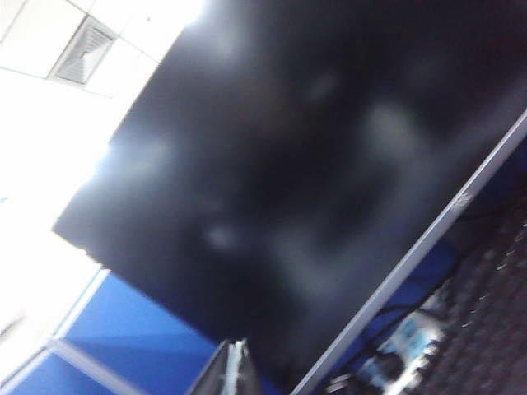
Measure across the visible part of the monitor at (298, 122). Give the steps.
True size ≈ 34.1 cm
Opposite edges: (178, 37), (433, 218)
Size in pixels = √((433 - 178)² + (218 - 37)²) = 313 px
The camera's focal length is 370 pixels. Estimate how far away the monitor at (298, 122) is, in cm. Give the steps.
Depth = focal length · true size / size in pixels = 370 · 34.1 / 313 = 40.3 cm
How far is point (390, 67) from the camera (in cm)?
39.8
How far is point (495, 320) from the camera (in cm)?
40.0
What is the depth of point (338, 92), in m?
0.402
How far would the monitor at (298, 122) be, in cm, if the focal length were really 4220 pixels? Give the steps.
Depth = focal length · true size / size in pixels = 4220 · 34.1 / 313 = 459.8 cm
